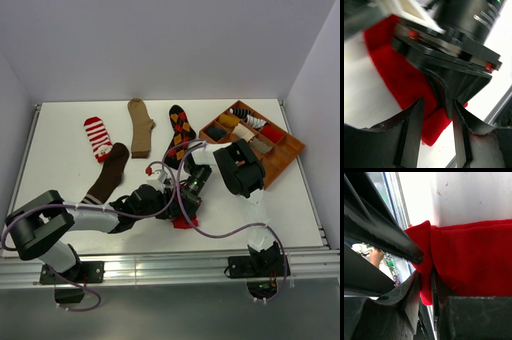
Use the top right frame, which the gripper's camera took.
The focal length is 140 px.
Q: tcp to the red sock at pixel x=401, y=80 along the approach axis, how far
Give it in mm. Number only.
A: 29
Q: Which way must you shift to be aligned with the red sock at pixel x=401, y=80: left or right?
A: left
